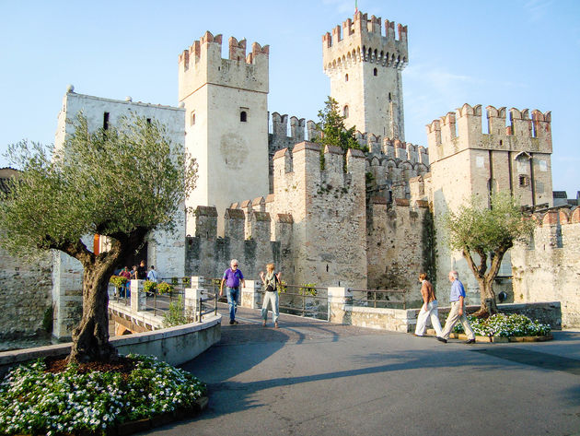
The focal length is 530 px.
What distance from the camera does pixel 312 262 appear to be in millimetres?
22438

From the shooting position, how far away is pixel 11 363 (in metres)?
7.45

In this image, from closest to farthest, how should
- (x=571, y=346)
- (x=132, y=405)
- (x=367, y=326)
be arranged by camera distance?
1. (x=132, y=405)
2. (x=571, y=346)
3. (x=367, y=326)

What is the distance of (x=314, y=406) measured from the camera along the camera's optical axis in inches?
273

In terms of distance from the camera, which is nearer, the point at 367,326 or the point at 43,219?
the point at 43,219

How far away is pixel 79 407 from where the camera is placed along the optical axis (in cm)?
642

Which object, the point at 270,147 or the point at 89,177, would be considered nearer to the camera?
the point at 89,177

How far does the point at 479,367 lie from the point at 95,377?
619 centimetres

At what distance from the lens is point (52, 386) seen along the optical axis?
6797 millimetres

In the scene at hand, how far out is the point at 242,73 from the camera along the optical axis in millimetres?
31578

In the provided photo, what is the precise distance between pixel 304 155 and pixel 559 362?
14974mm

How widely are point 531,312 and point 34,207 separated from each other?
15.3 m

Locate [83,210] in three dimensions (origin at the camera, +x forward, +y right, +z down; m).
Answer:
(8.68, -3.38, -0.12)

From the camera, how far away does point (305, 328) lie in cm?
1366

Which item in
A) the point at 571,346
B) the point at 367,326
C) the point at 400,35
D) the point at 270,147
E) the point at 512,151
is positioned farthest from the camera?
the point at 400,35

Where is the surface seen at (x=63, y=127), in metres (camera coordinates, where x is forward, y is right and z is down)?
(21.50, -9.20, -3.66)

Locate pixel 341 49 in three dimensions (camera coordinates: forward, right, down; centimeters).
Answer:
(4969, 478, -1578)

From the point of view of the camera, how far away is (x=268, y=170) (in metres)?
32.3

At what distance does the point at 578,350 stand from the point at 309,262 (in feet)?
40.9

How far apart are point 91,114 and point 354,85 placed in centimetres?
3098

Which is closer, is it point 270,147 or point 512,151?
point 512,151

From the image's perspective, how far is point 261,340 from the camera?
11586mm

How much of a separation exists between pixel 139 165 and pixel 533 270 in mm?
18201
